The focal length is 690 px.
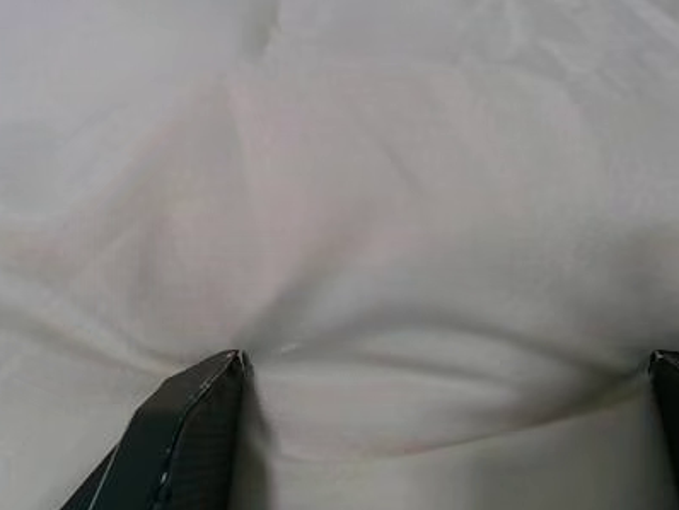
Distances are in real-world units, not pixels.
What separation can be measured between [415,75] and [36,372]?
7.5 cm

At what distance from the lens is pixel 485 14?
119mm

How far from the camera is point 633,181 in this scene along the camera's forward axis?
94 mm

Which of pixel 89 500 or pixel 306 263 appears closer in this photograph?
pixel 89 500

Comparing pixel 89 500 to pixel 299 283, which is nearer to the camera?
pixel 89 500

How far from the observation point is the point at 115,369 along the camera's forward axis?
106 millimetres

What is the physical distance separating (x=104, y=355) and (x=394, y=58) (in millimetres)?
65

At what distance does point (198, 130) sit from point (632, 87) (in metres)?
0.067

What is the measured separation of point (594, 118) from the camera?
0.100 metres

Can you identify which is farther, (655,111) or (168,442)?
(655,111)

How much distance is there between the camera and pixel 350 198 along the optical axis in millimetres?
101

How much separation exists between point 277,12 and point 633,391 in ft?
0.301

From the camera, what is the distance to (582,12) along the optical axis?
0.115 meters

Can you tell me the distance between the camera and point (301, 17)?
0.424 feet

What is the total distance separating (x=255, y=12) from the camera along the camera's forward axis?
0.133 metres

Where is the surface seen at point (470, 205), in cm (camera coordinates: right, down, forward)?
(1.9, -0.7, 9.7)

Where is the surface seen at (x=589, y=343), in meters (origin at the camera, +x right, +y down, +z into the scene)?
(0.035, 0.013, 0.095)

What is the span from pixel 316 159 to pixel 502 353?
0.040m

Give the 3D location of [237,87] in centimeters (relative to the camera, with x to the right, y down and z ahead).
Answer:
(-1.6, -2.7, 11.6)

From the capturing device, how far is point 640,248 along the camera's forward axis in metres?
0.092

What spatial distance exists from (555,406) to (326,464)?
0.110 feet
